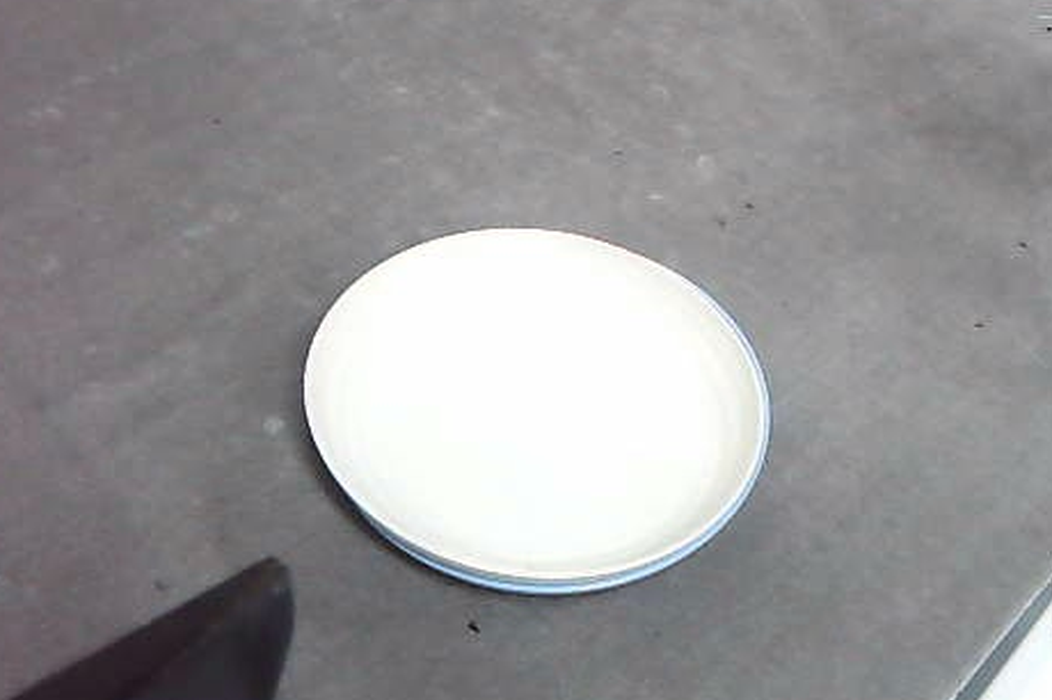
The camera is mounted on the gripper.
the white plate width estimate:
210 mm
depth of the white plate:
487 mm
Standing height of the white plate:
16 mm
